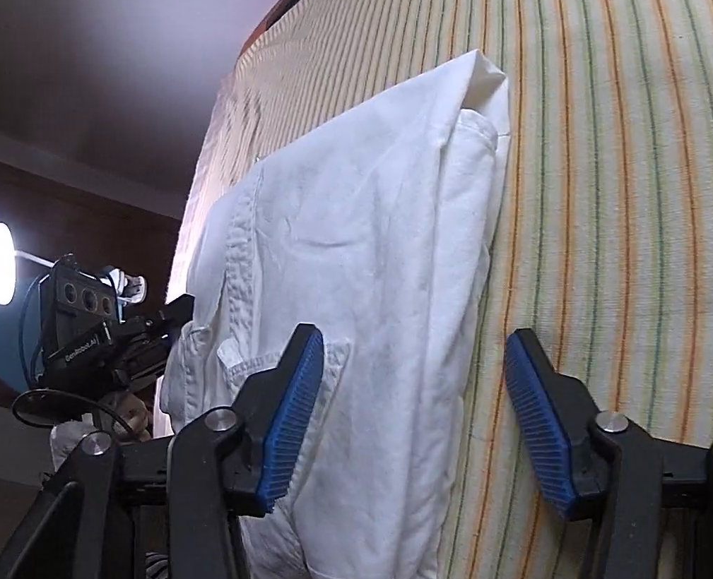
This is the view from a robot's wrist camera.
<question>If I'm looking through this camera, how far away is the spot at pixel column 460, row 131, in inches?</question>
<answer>Maybe 5.0 in.</answer>
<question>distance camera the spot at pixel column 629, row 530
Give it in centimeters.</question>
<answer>It's about 4.9 cm away.</answer>
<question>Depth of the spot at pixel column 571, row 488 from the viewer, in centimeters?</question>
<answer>6.4 cm or so.</answer>
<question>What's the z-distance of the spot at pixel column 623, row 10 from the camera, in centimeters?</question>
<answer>Its depth is about 9.6 cm.</answer>
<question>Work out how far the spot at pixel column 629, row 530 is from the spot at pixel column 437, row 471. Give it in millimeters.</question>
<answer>That's roughly 72 mm.</answer>
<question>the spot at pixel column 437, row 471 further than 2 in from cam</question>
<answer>Yes.</answer>
